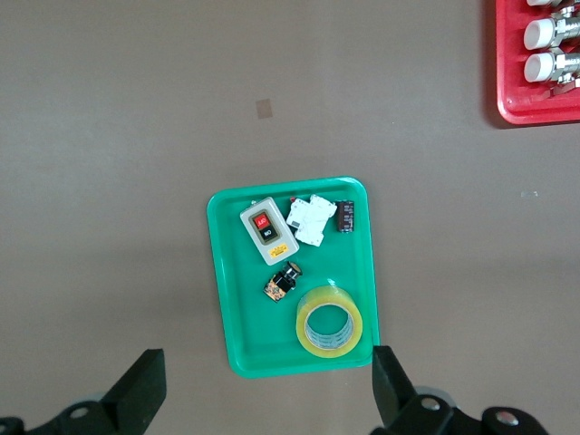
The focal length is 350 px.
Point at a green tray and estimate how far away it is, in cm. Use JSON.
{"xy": [263, 343], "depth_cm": 63.5}
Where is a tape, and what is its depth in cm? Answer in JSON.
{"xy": [335, 344], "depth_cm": 59.4}
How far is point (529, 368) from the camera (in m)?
0.643
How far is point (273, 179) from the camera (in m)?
0.594
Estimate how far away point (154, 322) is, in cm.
62.9
